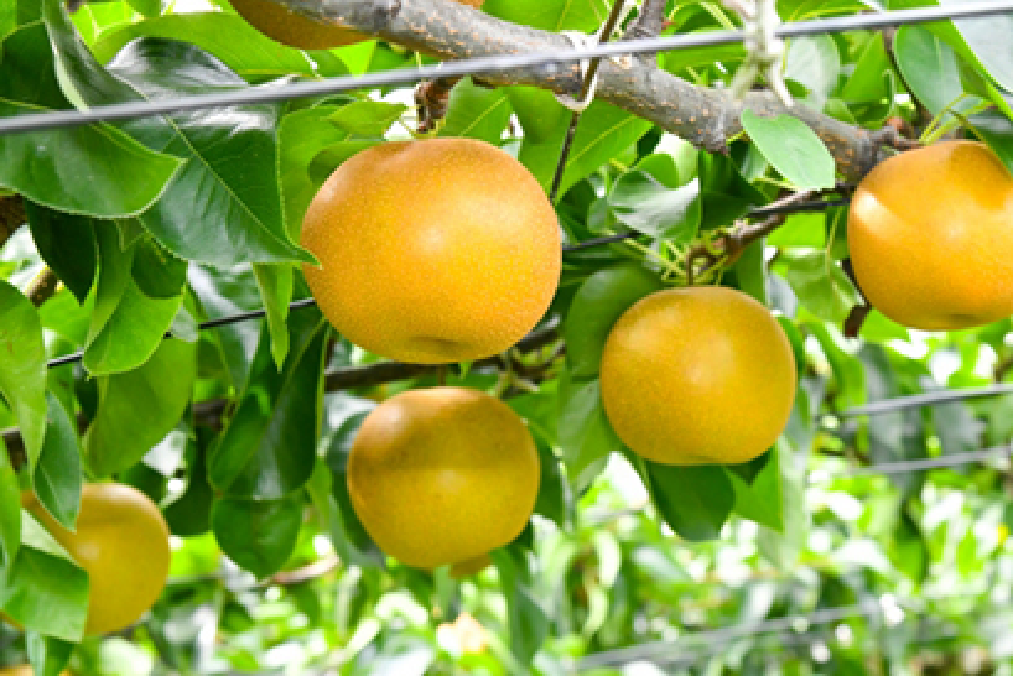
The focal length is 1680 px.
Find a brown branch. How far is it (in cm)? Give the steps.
Pixel: (741, 238)
Endpoints: (687, 273), (818, 191)
Span in pixels = sqrt((818 - 687)^2 + (273 - 191)^2) = 155 px
Actual span ≈ 7.1 cm
Distance from the camera = focal length * actual span / span in pixels = 1680 * 7.1 / 155 = 77.0 cm
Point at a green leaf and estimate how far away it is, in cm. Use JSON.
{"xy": [194, 137], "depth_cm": 55.7}
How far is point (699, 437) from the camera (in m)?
0.69
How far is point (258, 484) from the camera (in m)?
0.75
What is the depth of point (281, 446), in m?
0.75
